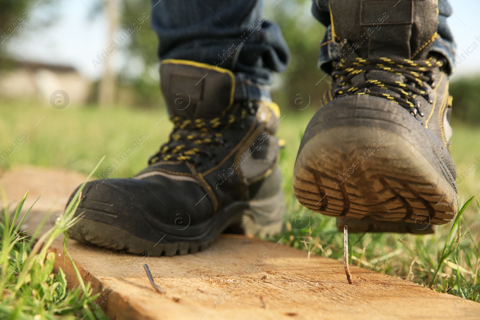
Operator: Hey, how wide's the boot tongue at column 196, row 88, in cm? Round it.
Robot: ~9 cm
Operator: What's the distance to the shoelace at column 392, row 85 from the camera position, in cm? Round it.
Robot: ~48 cm
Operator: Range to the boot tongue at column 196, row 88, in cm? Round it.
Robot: ~62 cm
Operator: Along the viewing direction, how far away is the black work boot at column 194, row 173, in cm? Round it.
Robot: ~59 cm
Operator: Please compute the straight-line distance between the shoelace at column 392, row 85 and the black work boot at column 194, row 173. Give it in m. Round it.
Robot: ~0.24 m
